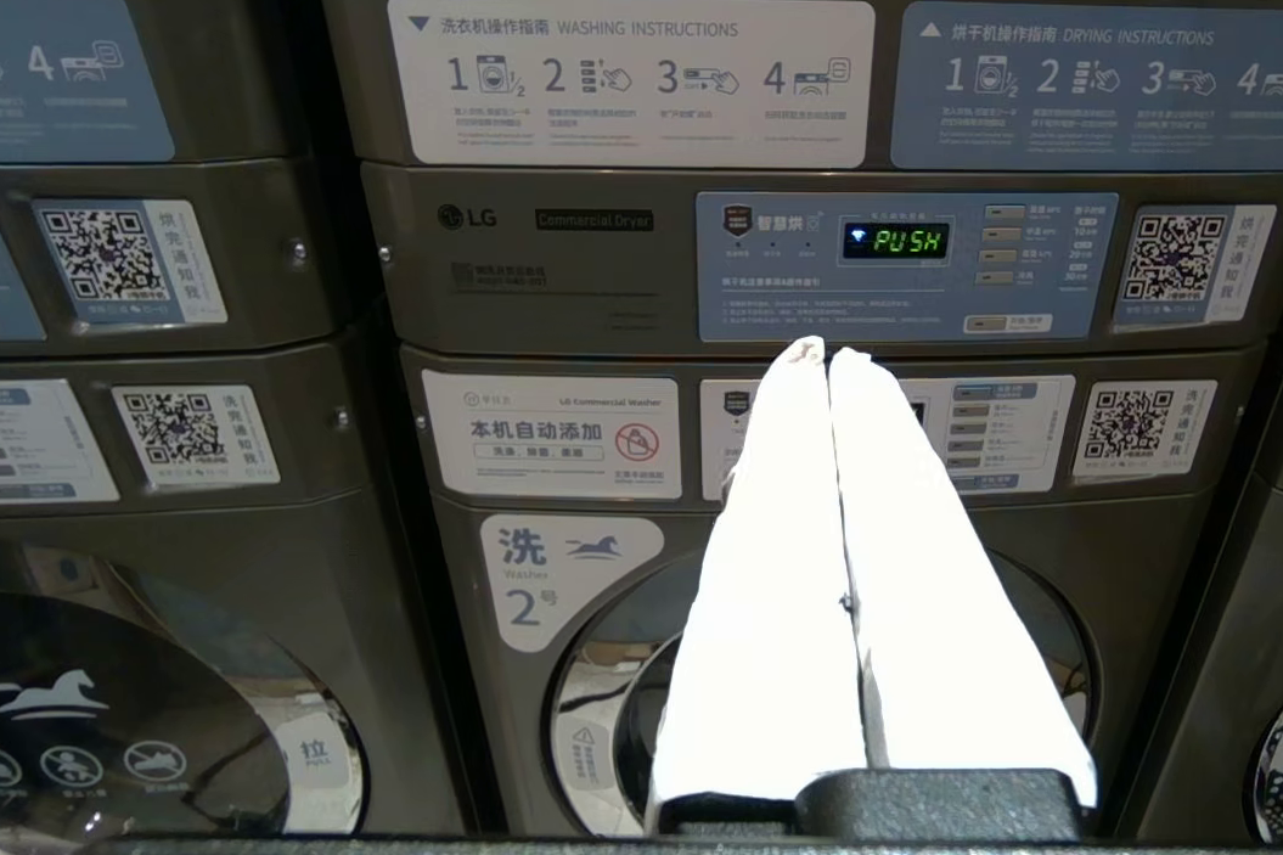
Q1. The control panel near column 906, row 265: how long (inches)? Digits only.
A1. 10.9

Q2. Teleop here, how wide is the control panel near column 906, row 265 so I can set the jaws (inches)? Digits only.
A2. 4.0

